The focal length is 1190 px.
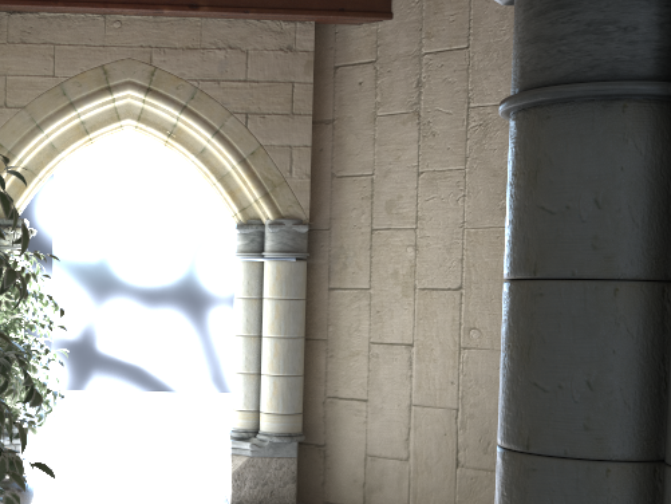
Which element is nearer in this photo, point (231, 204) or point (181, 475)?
point (231, 204)

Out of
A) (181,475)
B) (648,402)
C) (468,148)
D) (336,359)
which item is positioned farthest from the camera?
(181,475)

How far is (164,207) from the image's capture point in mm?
8963

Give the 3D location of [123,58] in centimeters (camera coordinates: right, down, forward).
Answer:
(-126, -115, 711)

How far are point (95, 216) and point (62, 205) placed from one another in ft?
0.86

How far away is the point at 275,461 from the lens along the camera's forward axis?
7.11m

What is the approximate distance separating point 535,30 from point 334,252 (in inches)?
226

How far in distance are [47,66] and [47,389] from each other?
7.09ft

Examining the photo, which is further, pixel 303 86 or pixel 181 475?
pixel 181 475

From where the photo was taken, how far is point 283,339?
281 inches

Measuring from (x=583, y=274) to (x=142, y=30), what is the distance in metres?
5.91

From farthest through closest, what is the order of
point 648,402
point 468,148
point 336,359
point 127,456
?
1. point 127,456
2. point 336,359
3. point 468,148
4. point 648,402

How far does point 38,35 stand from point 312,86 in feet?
5.43

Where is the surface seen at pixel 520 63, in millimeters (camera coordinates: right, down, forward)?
(245, -250, 1668)

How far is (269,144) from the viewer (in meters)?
7.22

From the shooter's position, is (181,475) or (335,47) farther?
(181,475)

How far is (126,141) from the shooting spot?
29.3 feet

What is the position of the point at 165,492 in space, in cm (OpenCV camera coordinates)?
(-111, 157, 762)

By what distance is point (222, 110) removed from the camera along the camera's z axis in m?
7.19

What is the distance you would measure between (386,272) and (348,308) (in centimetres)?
34

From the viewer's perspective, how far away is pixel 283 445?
7125mm

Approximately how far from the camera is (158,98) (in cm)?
712

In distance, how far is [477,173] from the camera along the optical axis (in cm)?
682
